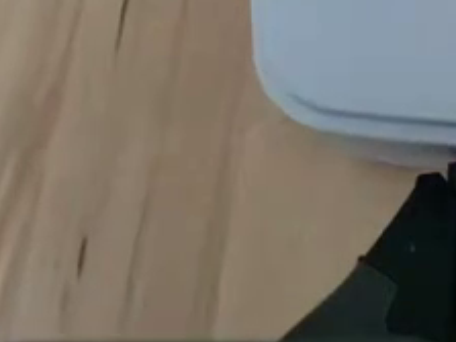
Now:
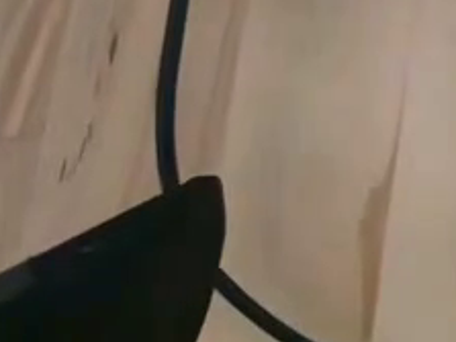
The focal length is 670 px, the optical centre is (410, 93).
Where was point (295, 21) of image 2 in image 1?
[290, 206]
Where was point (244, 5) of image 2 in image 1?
[229, 190]
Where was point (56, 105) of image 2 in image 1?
[20, 328]
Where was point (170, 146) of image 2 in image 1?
out of view
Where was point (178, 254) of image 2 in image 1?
on the gripper
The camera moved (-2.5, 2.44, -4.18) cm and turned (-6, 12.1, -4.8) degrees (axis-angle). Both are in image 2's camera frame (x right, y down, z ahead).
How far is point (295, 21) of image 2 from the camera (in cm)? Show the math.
In image 1: (290, 206)
Lens distortion: small
With the camera's turn undone = (290, 206) rotated by (6, -12.1, 4.8) degrees = (131, 123)
Shift in x = 131 - 295 = -164 px
Pixels from centre = 131 - 410 = -279 px
Depth = (focal length · move right - pixels from centre · move ahead) / shift = (670 · (-2.5) - (-279) · (-4.18)) / (-164) = (-1675 - 1166.22) / (-164) = -2841.22 / (-164) = 17.3 cm
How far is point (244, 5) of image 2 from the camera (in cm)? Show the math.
In image 1: (229, 190)
Lens distortion: small
With the camera's turn undone = (229, 190) rotated by (6, -12.1, 4.8) degrees = (63, 101)
Shift in x = 63 - 244 = -181 px
Pixels from centre = 63 - 410 = -347 px
Depth = (focal length · move right - pixels from centre · move ahead) / shift = (670 · (-2.5) - (-347) · (-4.18)) / (-181) = (-1675 - 1450.46) / (-181) = -3125.46 / (-181) = 17.3 cm
